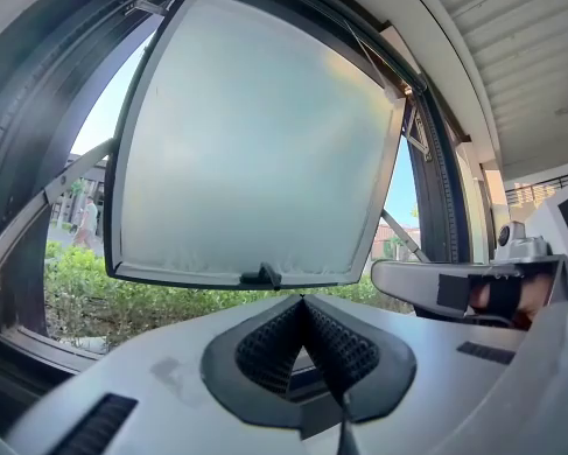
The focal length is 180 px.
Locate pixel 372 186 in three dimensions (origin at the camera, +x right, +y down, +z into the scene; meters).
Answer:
(0.327, -0.150, 0.589)

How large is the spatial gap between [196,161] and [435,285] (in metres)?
0.458

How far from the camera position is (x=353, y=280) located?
0.639m

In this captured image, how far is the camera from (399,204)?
0.546 metres

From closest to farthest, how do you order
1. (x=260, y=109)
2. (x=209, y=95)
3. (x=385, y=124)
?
(x=209, y=95)
(x=260, y=109)
(x=385, y=124)

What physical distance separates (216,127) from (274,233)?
316 mm

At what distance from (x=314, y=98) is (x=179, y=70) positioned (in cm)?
36.6

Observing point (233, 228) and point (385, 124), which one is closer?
point (233, 228)

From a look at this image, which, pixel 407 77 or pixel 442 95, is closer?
pixel 407 77

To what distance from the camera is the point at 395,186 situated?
554 millimetres

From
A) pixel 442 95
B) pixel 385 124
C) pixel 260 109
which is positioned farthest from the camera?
pixel 442 95

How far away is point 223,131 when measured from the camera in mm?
376

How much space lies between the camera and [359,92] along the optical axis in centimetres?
46.4

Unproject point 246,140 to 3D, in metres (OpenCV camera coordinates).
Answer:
(-0.096, -0.214, 0.403)

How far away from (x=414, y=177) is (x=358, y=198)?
217 millimetres

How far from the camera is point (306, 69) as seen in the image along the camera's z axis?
38.7 cm

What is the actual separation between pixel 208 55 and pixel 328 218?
22.49 inches

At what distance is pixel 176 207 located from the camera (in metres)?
0.389

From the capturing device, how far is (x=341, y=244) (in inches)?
23.80

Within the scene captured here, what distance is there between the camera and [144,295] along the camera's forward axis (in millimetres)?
852

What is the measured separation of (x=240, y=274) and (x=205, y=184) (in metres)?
0.257

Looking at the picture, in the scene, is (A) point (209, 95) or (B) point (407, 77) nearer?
(A) point (209, 95)

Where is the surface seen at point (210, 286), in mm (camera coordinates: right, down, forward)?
(-192, 156, 442)
